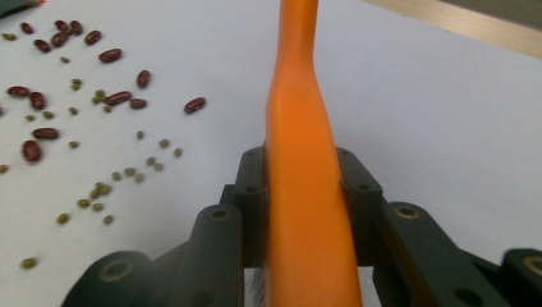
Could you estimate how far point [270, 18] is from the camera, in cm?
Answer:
Roughly 25.4cm from the viewpoint.
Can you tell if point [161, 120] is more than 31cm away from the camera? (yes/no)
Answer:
No
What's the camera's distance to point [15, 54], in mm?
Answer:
212mm from the camera.
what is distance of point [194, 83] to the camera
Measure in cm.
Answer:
20.2cm or so.
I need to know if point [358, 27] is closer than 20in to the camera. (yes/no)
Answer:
Yes
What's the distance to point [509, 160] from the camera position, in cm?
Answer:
Looks like 17.4cm.
